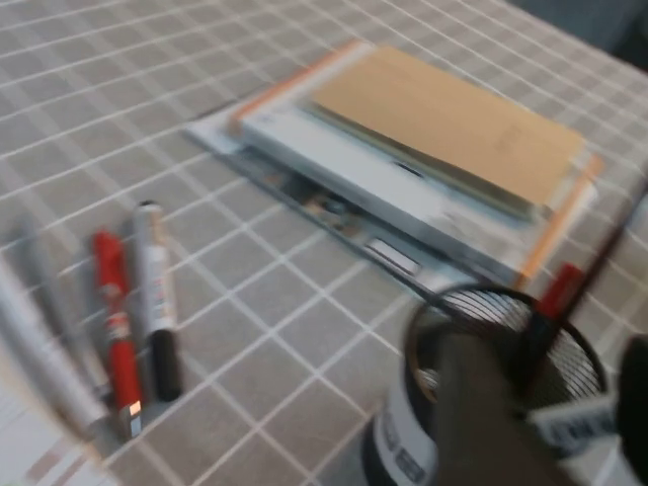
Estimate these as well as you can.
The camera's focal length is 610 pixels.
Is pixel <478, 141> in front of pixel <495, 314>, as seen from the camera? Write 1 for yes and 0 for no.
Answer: 0
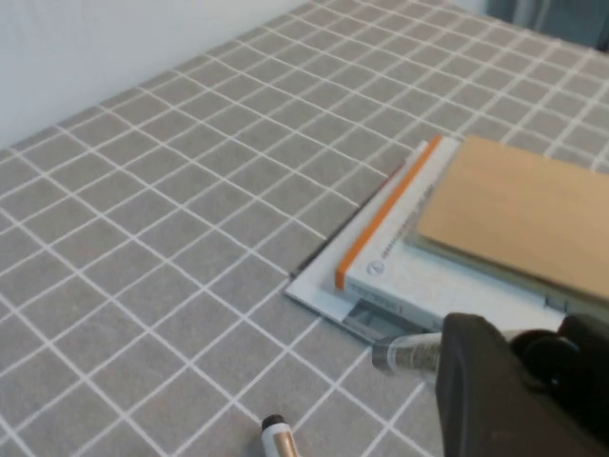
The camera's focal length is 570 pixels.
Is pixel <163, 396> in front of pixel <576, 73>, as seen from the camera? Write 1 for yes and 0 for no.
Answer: 1
